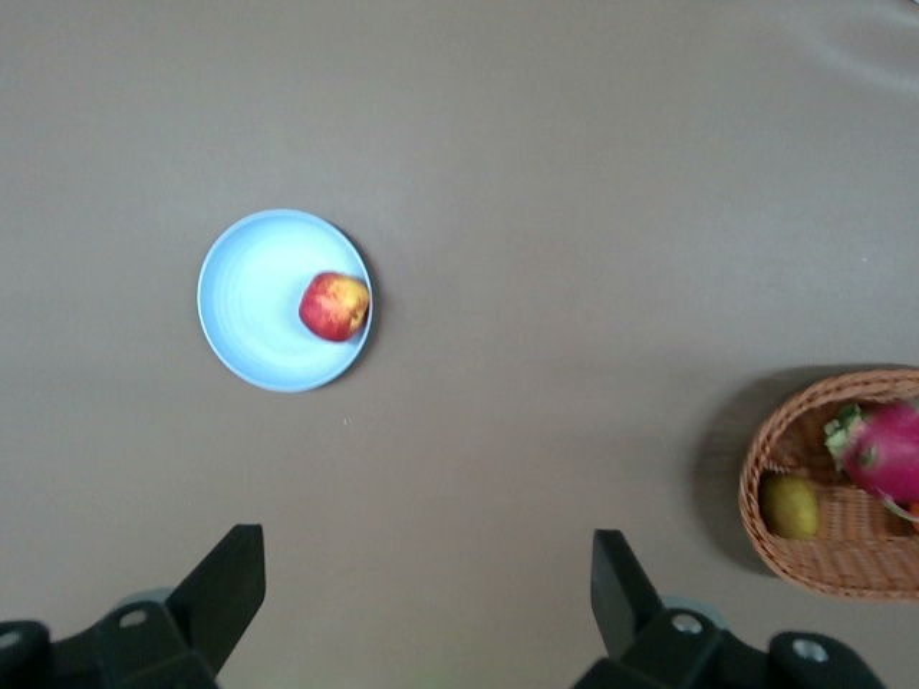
Operator: What is the distance between the camera and the apple at pixel (336, 300) in centimetres? No need to be exact. Leave out the unit.
Robot: 57
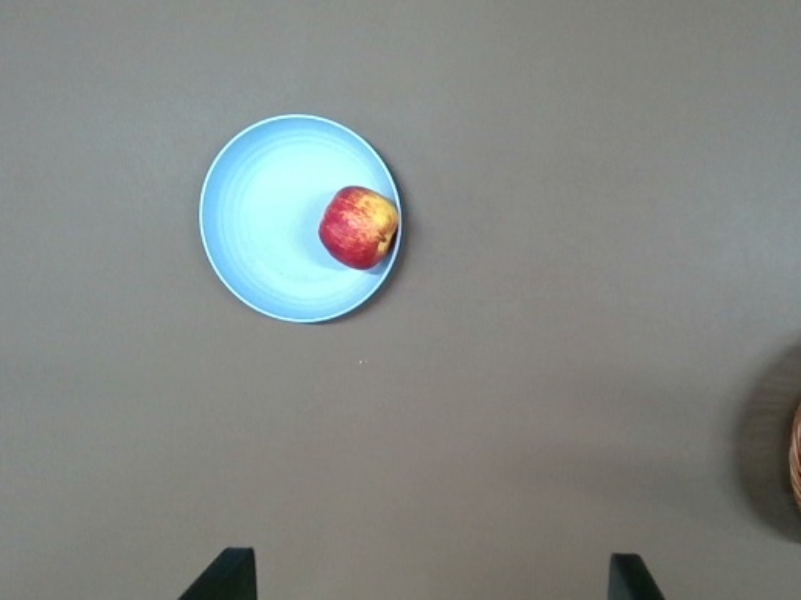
Operator: What is the distance between the camera and the apple in centimetres? No need to be exact. Leave out the unit.
Robot: 54
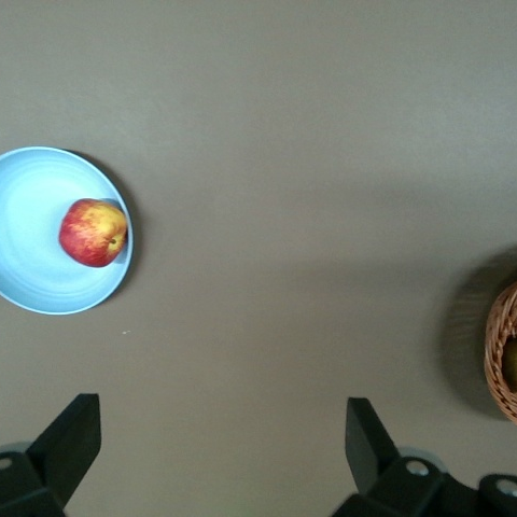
Operator: What is the distance between the camera and the blue plate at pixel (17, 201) in centimetres? No need to be exact. Leave out the unit.
Robot: 50
